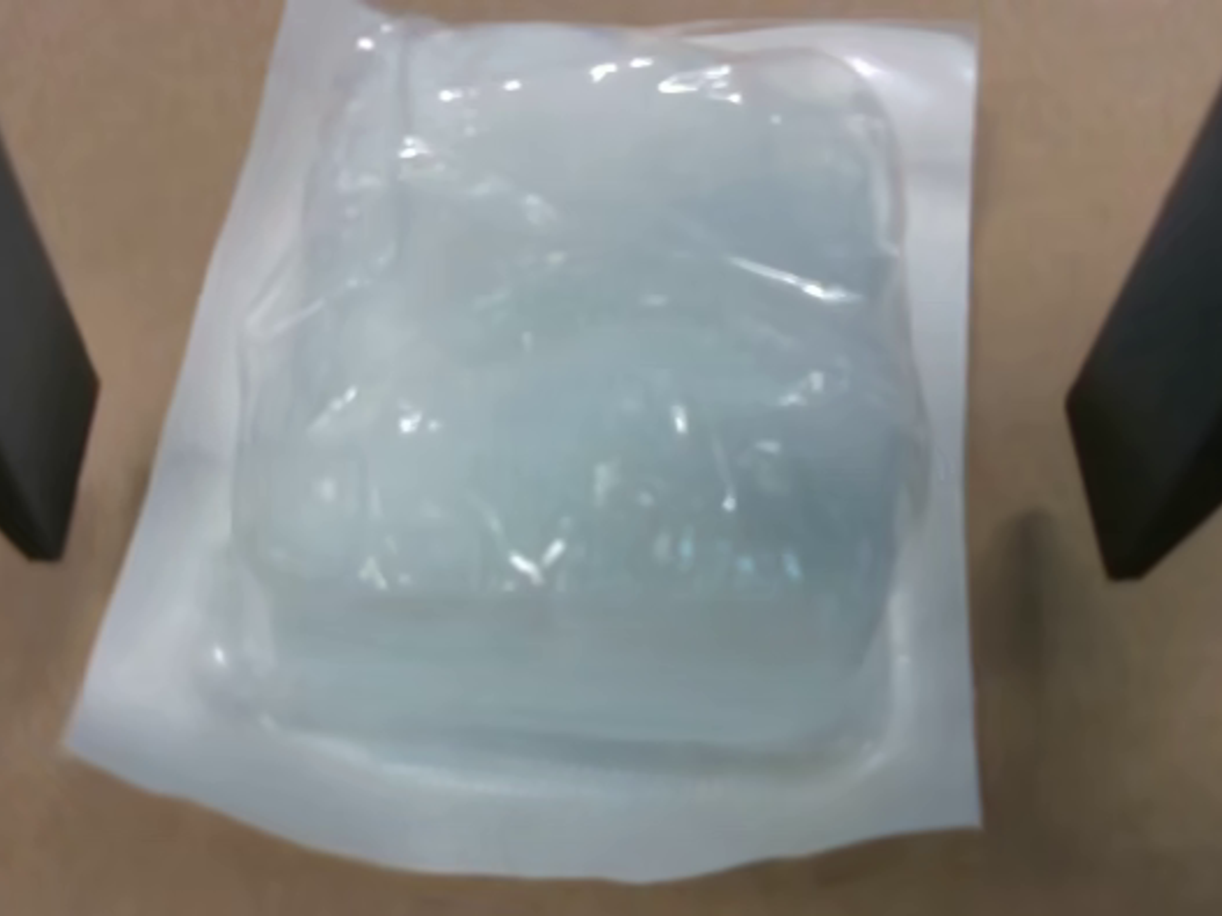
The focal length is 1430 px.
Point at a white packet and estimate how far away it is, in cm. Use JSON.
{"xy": [228, 706], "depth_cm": 11.6}
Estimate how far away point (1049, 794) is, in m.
0.12
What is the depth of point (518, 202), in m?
0.11
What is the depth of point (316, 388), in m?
0.11
